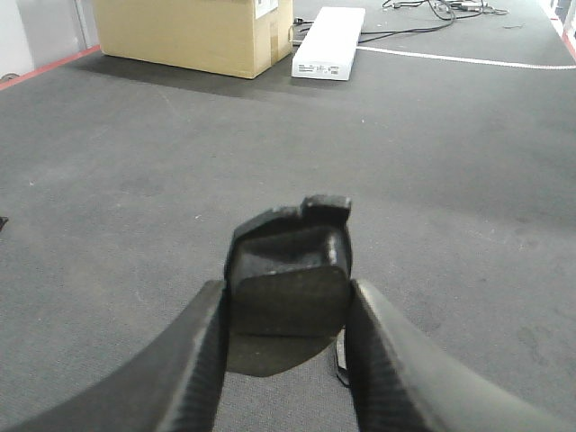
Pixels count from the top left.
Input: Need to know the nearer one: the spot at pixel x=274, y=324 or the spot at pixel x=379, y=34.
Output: spot at pixel x=274, y=324
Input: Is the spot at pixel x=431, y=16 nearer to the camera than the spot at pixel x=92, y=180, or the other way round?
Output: spot at pixel x=92, y=180
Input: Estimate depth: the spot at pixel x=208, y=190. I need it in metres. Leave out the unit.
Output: 0.684
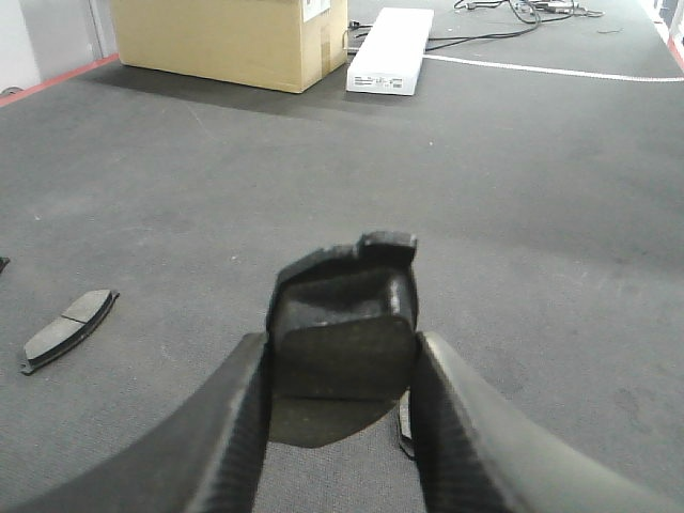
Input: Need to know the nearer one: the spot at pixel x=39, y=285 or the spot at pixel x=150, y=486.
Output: spot at pixel x=150, y=486
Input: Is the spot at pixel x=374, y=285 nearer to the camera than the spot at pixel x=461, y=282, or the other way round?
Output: spot at pixel x=374, y=285
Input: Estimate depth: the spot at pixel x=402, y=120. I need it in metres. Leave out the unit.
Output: 0.984
